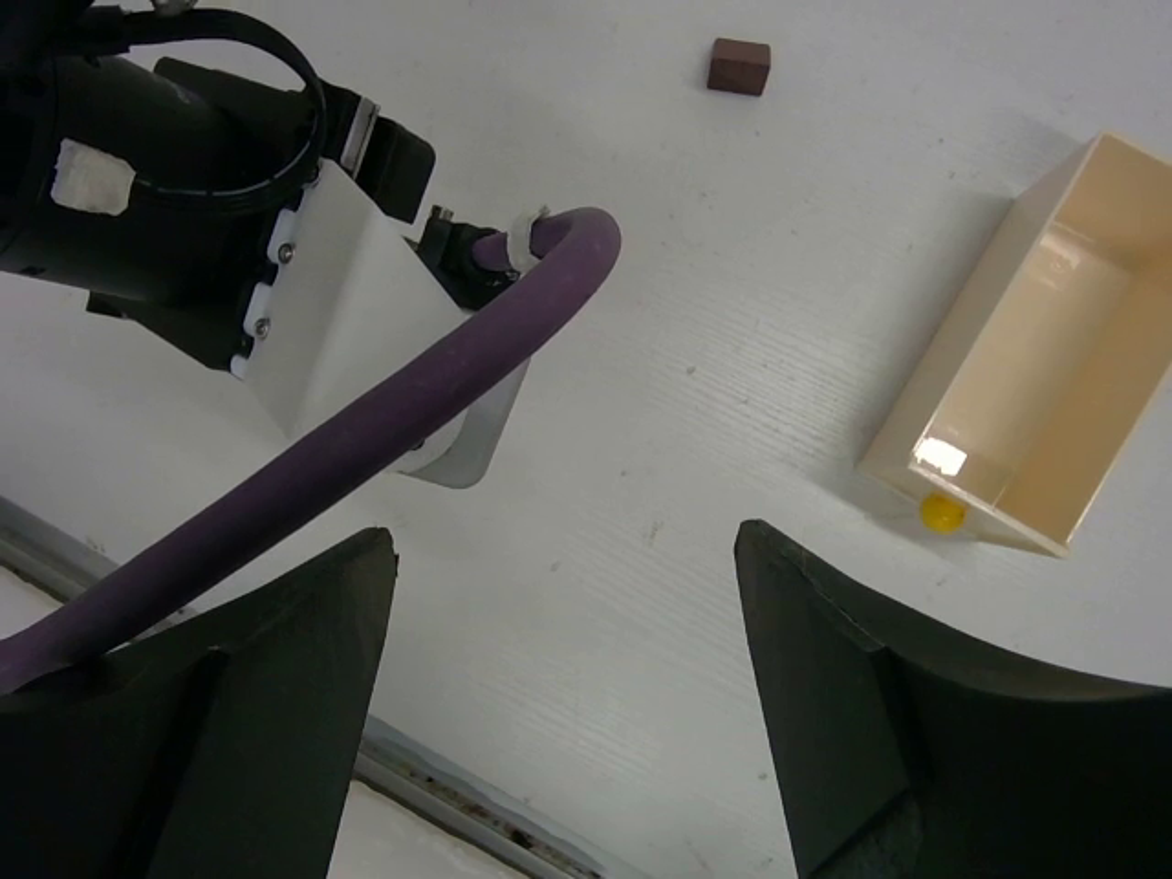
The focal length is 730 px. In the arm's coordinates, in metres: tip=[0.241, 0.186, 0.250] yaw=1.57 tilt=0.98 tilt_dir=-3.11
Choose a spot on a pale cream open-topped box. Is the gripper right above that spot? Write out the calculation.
Pale cream open-topped box: pixel (1035, 379)
Going straight down, the gripper lands at: (609, 528)
Error right in the image ≈ 0.216 m
Error up in the image ≈ 0.070 m
Image right, in the arm's axes = (cos(yaw), sin(yaw)) = (cos(1.57), sin(1.57)) = (0.001, 1.000)
Image up, in the arm's axes = (-sin(yaw), cos(yaw)) = (-1.000, 0.001)
Move = error right * image right + error up * image up = 0.216 * (0.001, 1.000) + 0.070 * (-1.000, 0.001) = (-0.070, 0.216) m
New position = tip + move = (0.241, 0.186) + (-0.070, 0.216) = (0.171, 0.402) m
Distance to move = sqrt((-0.070)^2 + 0.216^2) = 0.227 m
Lined up (within 0.02 m)? 0.227 >= 0.02, so no
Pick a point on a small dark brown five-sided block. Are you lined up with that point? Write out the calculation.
Small dark brown five-sided block: pixel (738, 68)
Going straight down, the gripper lands at: (609, 528)
Error right in the image ≈ 0.071 m
Error up in the image ≈ 0.228 m
Image right, in the arm's axes = (cos(yaw), sin(yaw)) = (cos(1.57), sin(1.57)) = (0.001, 1.000)
Image up, in the arm's axes = (-sin(yaw), cos(yaw)) = (-1.000, 0.001)
Move = error right * image right + error up * image up = 0.071 * (0.001, 1.000) + 0.228 * (-1.000, 0.001) = (-0.228, 0.071) m
New position = tip + move = (0.241, 0.186) + (-0.228, 0.071) = (0.013, 0.257) m
Distance to move = sqrt((-0.228)^2 + 0.071^2) = 0.239 m
Lined up (within 0.02 m)? 0.239 >= 0.02, so no
